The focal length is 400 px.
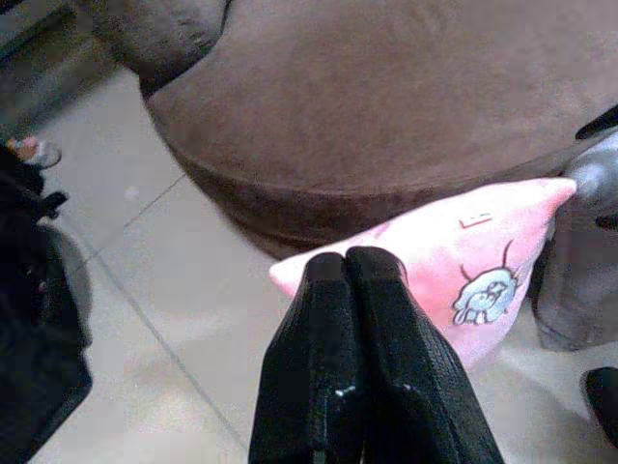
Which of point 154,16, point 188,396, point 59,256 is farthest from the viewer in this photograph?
point 59,256

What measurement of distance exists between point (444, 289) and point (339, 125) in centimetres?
18.7

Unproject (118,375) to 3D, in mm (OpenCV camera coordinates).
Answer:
(-359, 267, 732)

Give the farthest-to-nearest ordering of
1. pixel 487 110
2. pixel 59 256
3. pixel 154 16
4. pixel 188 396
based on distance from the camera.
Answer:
pixel 59 256 → pixel 188 396 → pixel 154 16 → pixel 487 110

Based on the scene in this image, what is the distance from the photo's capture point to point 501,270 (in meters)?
0.356

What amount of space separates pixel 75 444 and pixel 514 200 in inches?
31.09

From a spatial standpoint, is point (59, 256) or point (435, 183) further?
point (59, 256)

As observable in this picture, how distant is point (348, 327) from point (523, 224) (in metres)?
0.326

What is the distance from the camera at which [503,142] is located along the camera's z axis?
14.39 inches

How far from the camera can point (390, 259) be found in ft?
0.288

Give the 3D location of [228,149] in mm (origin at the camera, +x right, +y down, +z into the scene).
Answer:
(-92, -92, 438)

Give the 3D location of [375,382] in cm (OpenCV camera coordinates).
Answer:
(1.0, 2.3, 6.1)

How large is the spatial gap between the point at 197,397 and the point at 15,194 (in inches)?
24.09

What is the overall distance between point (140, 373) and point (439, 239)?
62.7 cm

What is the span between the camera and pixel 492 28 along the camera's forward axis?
0.388 metres

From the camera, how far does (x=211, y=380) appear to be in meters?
0.693

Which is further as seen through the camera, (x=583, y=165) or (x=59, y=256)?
(x=59, y=256)

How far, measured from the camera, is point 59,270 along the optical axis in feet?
2.701

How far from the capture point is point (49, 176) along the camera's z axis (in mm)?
1012

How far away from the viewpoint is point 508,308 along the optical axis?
0.402 meters

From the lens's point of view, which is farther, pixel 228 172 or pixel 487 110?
pixel 228 172

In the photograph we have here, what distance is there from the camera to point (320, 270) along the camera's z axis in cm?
8.3

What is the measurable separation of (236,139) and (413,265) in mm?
233
